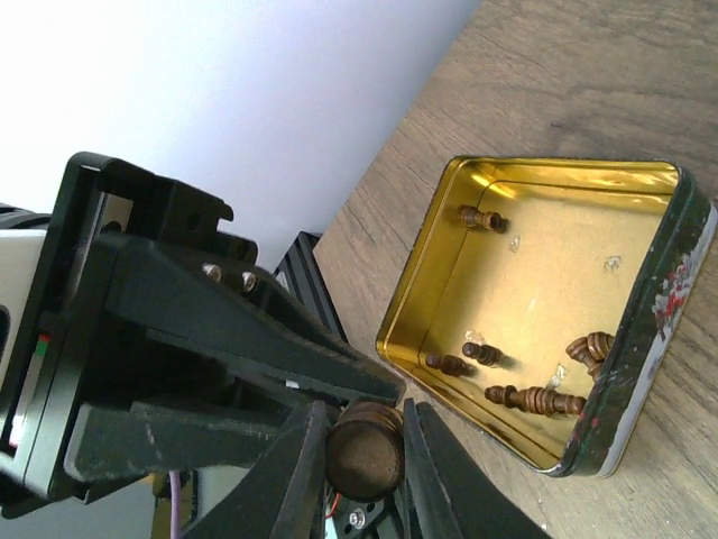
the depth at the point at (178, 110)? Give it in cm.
About 51.3cm.
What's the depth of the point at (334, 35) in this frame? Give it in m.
About 0.515m.
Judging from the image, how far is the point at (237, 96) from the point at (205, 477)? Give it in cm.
About 46.2cm.
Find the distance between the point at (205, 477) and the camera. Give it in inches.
About 20.7in.
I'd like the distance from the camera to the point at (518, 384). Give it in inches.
About 11.7in.
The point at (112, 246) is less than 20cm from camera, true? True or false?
True.
